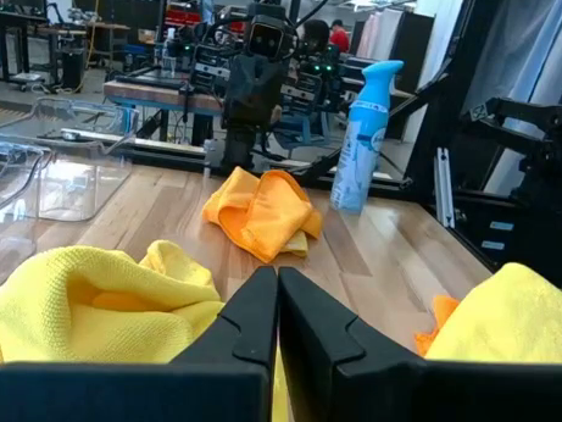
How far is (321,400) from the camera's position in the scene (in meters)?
0.068

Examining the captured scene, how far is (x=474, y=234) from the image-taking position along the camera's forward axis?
2.772 feet

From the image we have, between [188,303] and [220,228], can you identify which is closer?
[188,303]

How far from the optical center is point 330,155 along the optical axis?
0.766 meters

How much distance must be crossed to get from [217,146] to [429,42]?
2591mm

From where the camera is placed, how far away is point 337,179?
0.686m

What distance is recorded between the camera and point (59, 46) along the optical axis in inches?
147.19

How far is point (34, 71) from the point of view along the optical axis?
12.750ft

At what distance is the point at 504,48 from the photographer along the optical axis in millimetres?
761

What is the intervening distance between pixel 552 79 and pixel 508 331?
68.3 cm

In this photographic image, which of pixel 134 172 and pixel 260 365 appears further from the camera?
pixel 134 172

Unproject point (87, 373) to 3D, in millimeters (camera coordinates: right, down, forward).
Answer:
(-17, 15, 33)

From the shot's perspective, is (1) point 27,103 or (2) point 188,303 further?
(1) point 27,103

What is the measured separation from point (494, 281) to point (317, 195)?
1.296 feet

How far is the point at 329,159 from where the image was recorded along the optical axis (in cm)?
76.7

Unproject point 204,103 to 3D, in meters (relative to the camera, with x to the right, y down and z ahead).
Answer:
(-0.346, -0.482, 1.749)

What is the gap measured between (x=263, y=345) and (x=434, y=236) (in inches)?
25.54

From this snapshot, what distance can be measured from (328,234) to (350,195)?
11.3cm

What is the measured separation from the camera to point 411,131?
82.0cm

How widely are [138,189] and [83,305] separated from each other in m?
0.451

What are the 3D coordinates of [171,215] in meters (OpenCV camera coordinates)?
(-0.158, 0.006, 0.554)

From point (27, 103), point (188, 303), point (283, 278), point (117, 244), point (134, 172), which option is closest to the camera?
point (283, 278)

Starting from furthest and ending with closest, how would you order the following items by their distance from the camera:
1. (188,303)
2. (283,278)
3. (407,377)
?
(188,303) > (283,278) > (407,377)
